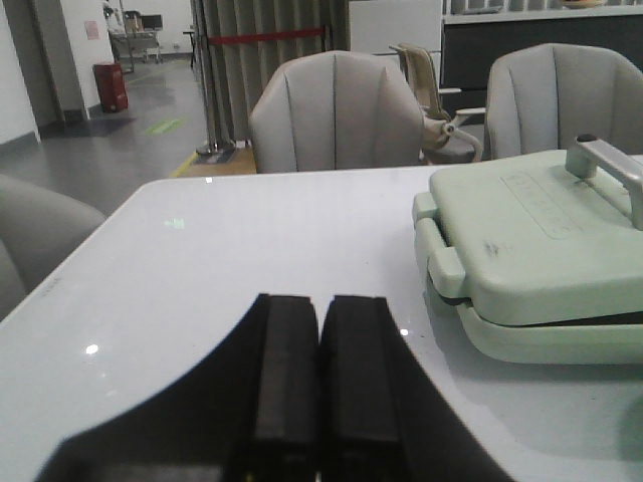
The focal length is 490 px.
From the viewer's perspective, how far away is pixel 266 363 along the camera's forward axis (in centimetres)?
8.8

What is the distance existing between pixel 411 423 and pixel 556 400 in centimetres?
35.5

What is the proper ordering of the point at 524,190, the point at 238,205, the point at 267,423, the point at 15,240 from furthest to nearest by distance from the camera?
the point at 238,205
the point at 15,240
the point at 524,190
the point at 267,423

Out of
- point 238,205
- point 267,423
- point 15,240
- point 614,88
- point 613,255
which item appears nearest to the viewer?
point 267,423

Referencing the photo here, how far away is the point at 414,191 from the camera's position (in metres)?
0.816

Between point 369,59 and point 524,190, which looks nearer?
point 524,190

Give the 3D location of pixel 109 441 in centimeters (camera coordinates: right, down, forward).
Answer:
(-2.7, 2.8, 6.3)

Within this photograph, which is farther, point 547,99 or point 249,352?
point 547,99

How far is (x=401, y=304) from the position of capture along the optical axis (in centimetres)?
49.9

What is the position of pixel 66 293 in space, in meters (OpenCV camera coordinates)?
(-0.285, 0.084, 0.554)

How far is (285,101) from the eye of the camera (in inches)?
56.01

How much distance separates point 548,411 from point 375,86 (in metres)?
1.172

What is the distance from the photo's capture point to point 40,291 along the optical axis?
559 millimetres

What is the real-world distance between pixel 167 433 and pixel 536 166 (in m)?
0.515

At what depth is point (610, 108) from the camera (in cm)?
130.3

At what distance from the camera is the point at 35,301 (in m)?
0.539

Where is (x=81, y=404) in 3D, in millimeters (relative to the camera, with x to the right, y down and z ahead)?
(-191, 147, 395)

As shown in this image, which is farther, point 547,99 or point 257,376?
point 547,99

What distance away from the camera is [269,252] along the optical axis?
0.630 metres

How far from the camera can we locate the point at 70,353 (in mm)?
454

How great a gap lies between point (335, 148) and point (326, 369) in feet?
4.666

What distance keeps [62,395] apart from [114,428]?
1.321ft

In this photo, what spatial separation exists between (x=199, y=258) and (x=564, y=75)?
1158mm
